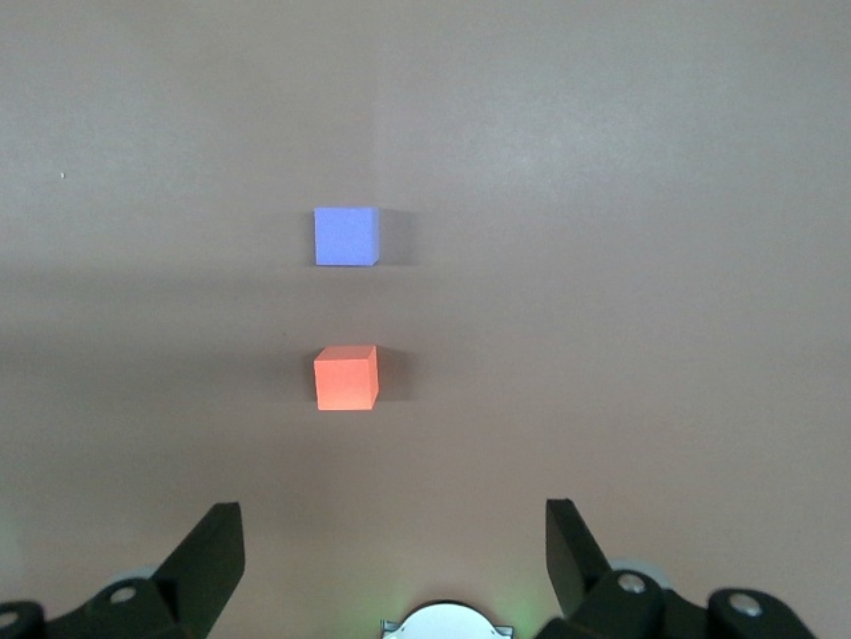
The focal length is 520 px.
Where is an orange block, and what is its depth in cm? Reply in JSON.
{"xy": [347, 369], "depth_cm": 57.8}
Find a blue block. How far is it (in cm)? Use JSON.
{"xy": [347, 232], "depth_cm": 53.8}
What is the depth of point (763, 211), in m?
0.571
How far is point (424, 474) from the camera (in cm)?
66.9
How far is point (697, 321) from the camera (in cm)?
60.4
